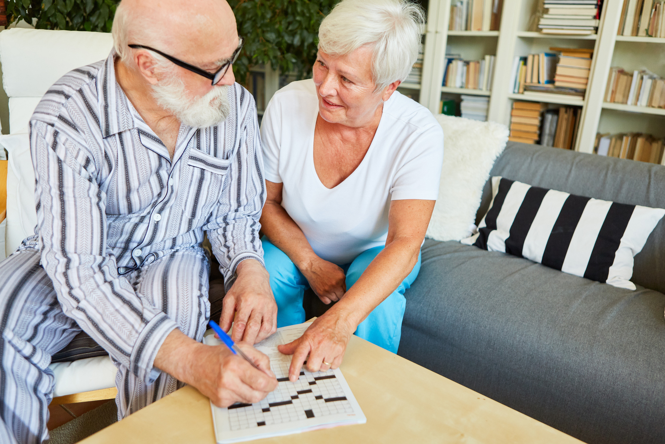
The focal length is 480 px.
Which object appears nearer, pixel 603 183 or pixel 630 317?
pixel 630 317

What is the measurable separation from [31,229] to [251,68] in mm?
2417

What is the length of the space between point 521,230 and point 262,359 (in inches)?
48.4

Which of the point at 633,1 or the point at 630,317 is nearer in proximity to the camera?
the point at 630,317

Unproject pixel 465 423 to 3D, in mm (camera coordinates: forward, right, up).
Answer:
(732, 200, -304)

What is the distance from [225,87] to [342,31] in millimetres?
307

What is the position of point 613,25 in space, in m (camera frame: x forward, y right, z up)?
(2.41, 1.40, 0.97)

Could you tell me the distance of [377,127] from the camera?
51.2 inches

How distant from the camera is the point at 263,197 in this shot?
4.10 ft

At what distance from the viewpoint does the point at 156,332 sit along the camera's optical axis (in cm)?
83

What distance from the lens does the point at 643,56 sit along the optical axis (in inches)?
99.0

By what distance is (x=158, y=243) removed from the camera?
109cm

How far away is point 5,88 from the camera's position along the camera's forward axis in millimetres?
1436

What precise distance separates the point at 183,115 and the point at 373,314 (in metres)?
0.64

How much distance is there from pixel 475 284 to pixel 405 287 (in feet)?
0.75

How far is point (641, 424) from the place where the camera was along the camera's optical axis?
1155mm

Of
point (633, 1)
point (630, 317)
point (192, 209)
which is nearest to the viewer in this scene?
point (192, 209)

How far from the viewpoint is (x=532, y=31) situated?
8.93 ft

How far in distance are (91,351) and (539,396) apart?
1.11 m

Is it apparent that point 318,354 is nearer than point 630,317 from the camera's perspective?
Yes

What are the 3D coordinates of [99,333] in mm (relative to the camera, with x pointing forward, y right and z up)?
(853, -411, -197)

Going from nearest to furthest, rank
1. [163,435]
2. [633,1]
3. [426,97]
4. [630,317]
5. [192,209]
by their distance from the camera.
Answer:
[163,435]
[192,209]
[630,317]
[633,1]
[426,97]

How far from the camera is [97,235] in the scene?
2.94 feet
